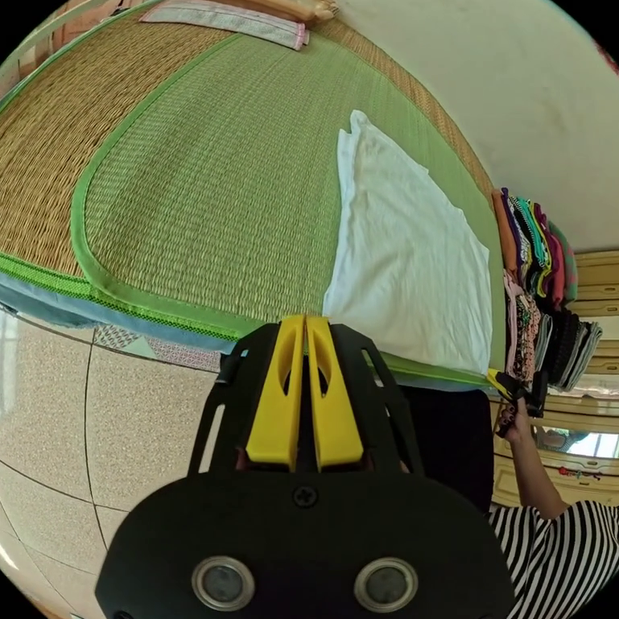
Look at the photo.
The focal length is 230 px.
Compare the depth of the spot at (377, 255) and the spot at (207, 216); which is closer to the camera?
the spot at (207, 216)

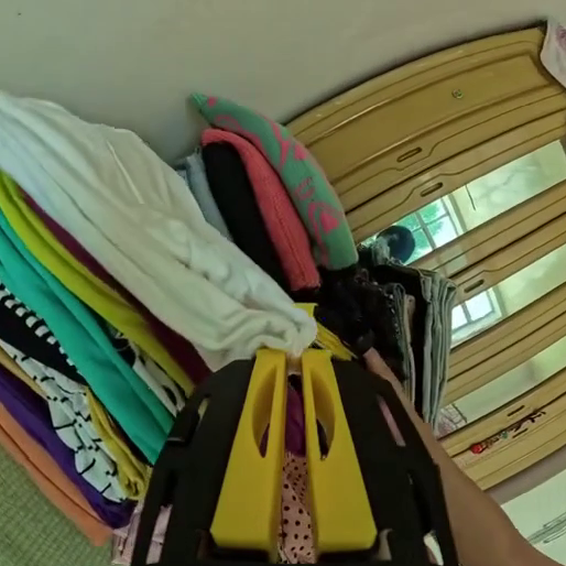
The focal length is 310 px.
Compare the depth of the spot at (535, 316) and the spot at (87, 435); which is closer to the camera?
the spot at (87, 435)

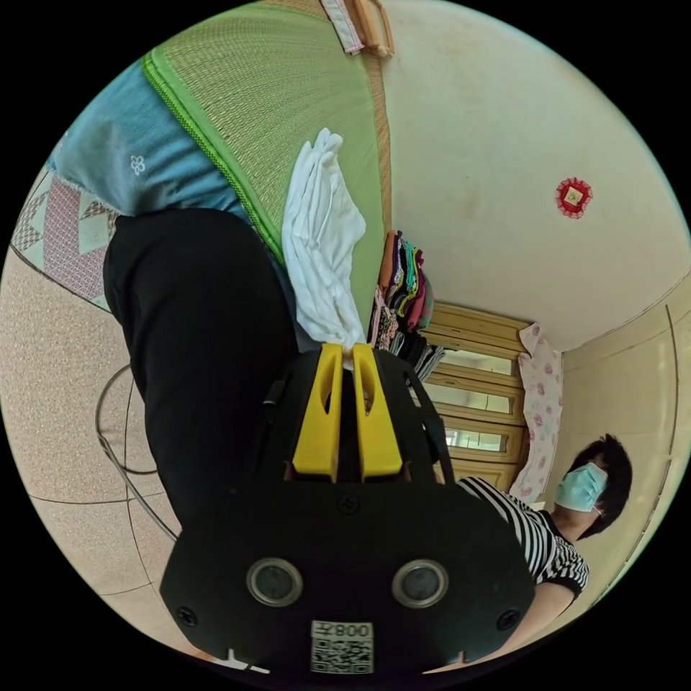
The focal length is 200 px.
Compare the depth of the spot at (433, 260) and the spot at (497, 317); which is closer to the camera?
the spot at (433, 260)

